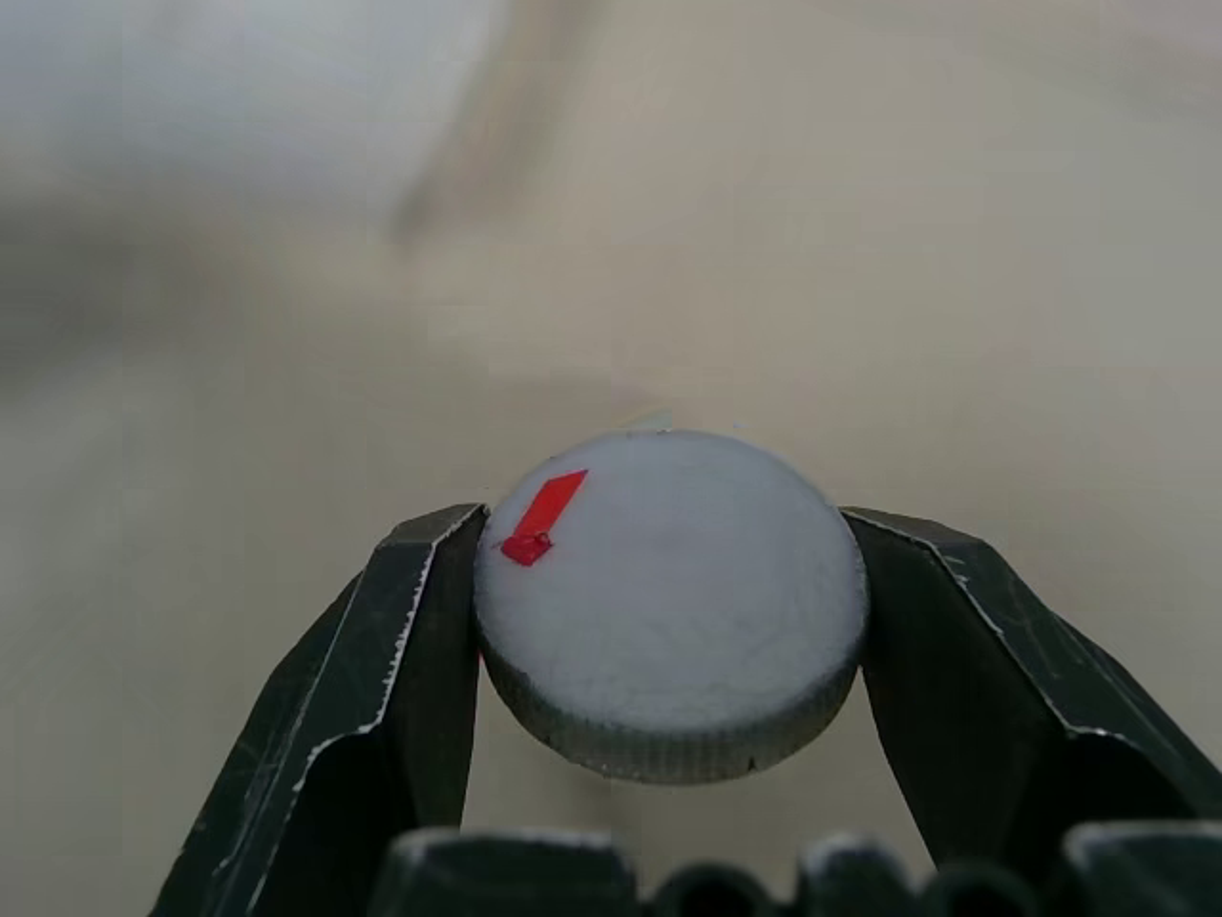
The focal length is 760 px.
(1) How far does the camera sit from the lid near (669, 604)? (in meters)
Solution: roughly 0.081 m
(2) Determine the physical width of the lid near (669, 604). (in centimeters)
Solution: roughly 4.4 cm
